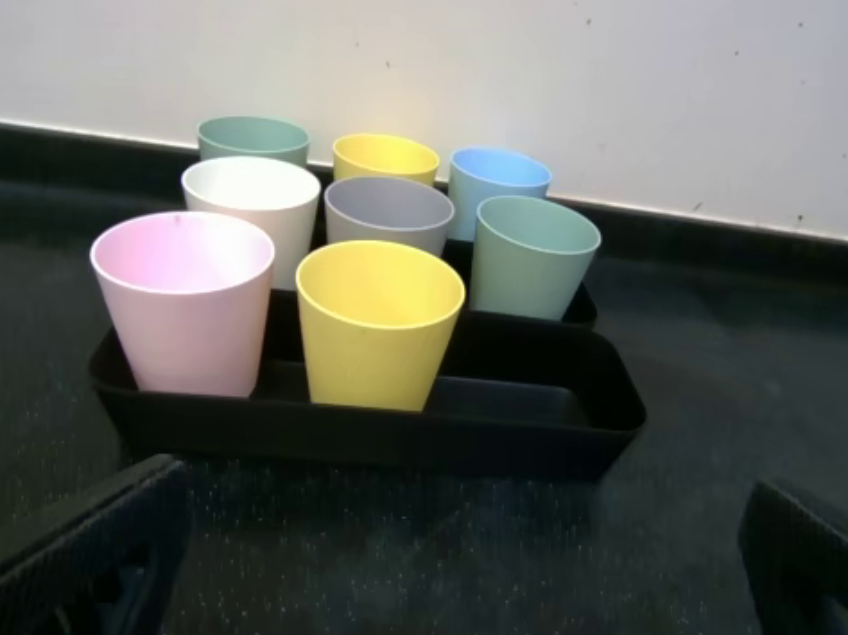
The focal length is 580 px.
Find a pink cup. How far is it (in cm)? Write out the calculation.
Location: (183, 262)
Edges: (172, 392), (184, 213)
Apparent size = √((184 − 172)² + (392 − 213)²) = 179 px
Actual size ≈ 8.7 cm
Distance from the camera = focal length × actual size ÷ apparent size = 580 × 8.7 ÷ 179 = 28.2 cm
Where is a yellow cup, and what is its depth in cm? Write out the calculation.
Location: (379, 287)
Edges: (370, 405), (383, 242)
Apparent size = √((383 − 370)² + (405 − 242)²) = 164 px
Actual size ≈ 8.2 cm
Distance from the camera = focal length × actual size ÷ apparent size = 580 × 8.2 ÷ 164 = 29.0 cm
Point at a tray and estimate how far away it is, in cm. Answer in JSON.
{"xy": [553, 433], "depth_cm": 28.0}
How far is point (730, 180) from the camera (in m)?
0.51
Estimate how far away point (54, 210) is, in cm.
44.8
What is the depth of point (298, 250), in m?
0.35
